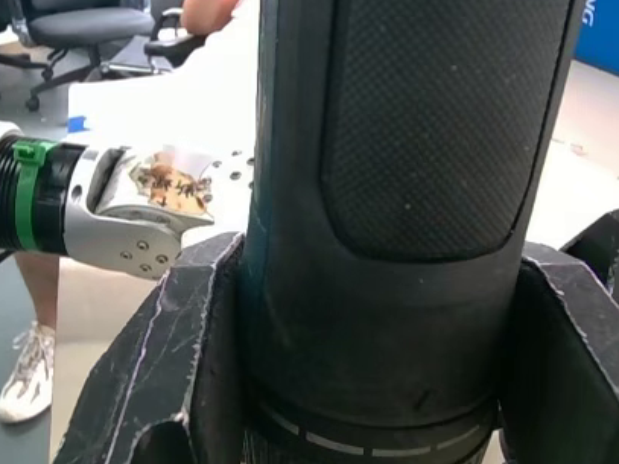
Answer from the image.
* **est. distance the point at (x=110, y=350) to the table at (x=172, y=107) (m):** 0.536
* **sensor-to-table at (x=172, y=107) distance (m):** 0.573
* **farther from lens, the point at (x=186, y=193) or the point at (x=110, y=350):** point at (x=186, y=193)
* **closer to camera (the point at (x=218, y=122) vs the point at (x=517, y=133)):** point at (x=517, y=133)
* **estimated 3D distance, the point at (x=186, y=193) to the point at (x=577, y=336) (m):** 0.218
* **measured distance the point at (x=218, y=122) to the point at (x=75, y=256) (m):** 0.287
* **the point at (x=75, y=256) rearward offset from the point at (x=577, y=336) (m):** 0.212
